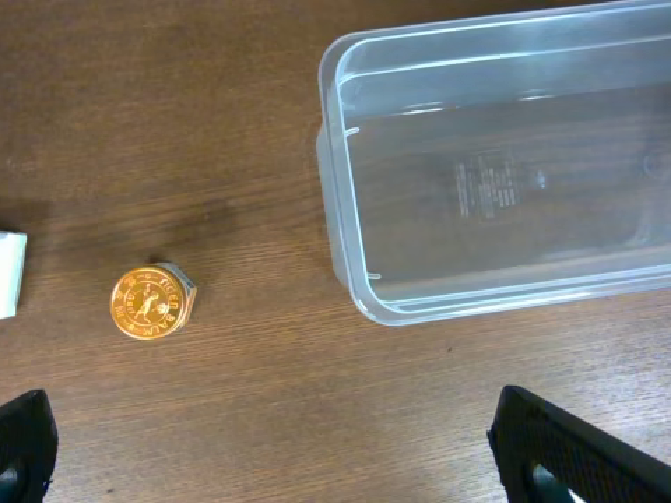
* **end effector tip to the container at [520, 140] distance (inches):** 11.5
